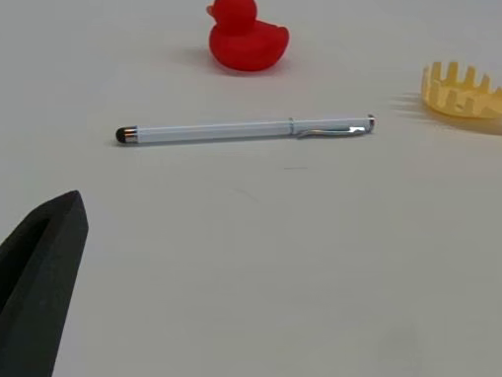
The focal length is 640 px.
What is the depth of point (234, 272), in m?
0.267
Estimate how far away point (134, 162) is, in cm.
32.1
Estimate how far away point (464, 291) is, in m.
0.268
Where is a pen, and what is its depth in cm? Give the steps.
Location: (246, 130)
Opposite edges: (115, 137), (373, 126)
Apparent span = √((373 - 115)² + (137 - 126)²) = 258 px
Physical span ≈ 14.0 cm
Depth = focal length · physical span / apparent span = 640 · 14.0 / 258 = 34.7 cm
